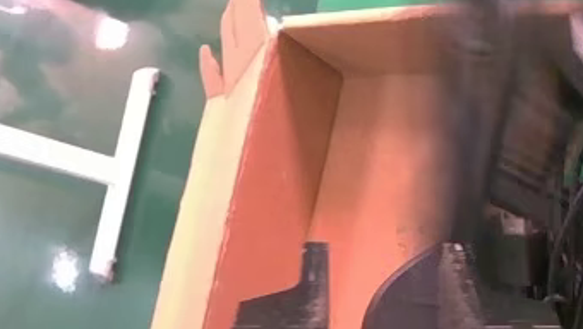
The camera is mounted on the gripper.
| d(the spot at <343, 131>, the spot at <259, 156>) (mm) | 48 |
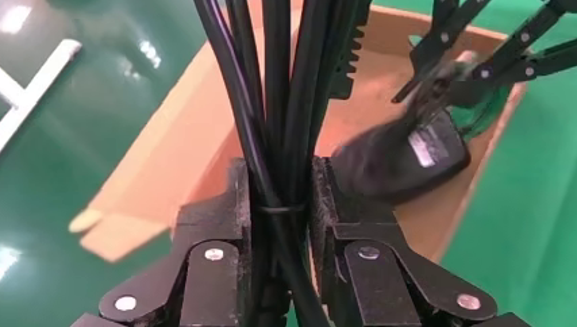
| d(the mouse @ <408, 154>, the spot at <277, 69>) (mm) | 298 |
